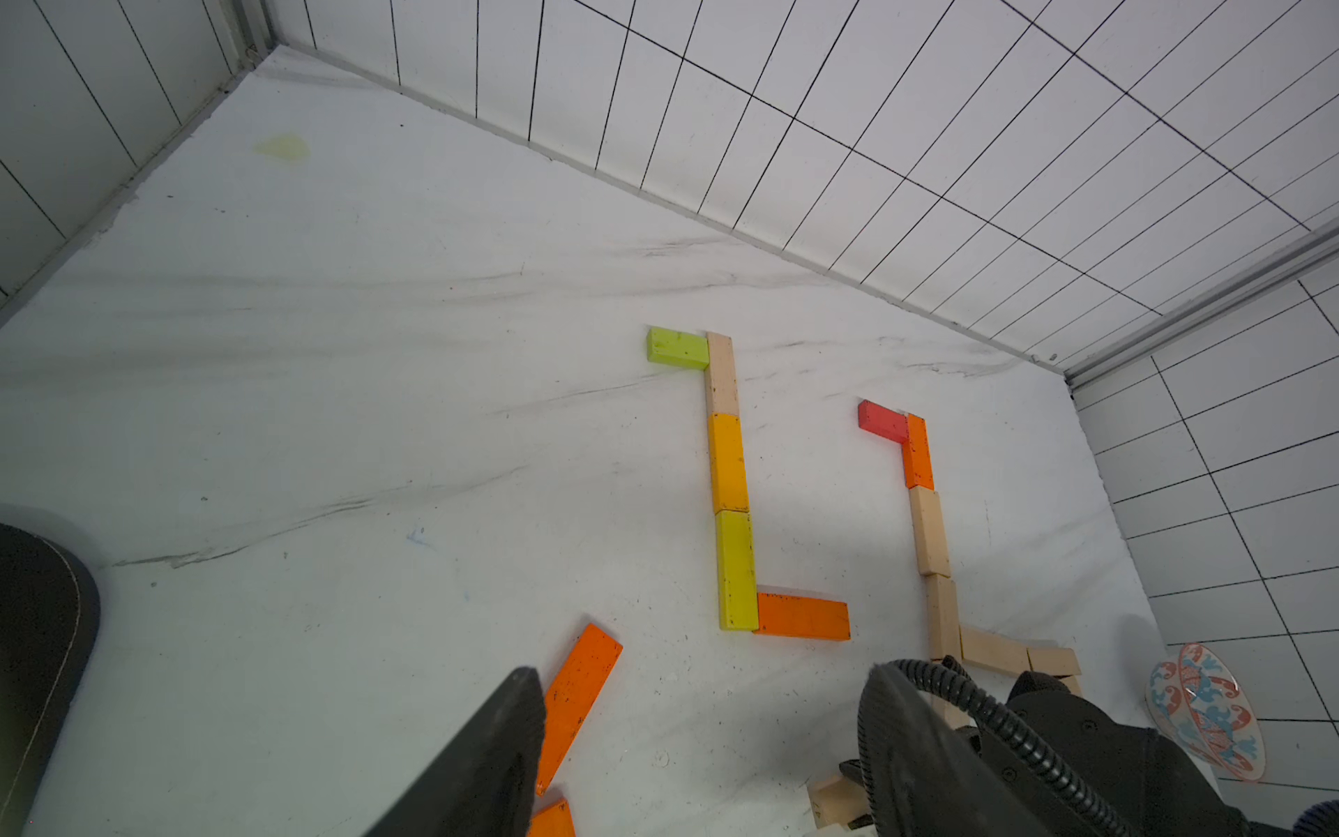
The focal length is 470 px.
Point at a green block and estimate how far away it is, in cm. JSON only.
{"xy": [671, 347], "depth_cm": 45.4}
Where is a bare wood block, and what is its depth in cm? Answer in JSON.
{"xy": [992, 652], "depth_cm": 45.7}
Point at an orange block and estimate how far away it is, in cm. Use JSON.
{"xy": [806, 617], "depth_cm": 39.2}
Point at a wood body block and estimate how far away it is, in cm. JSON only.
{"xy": [736, 582], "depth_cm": 38.0}
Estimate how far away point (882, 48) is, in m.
0.451
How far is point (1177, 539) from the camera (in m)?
0.658
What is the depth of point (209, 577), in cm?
26.8
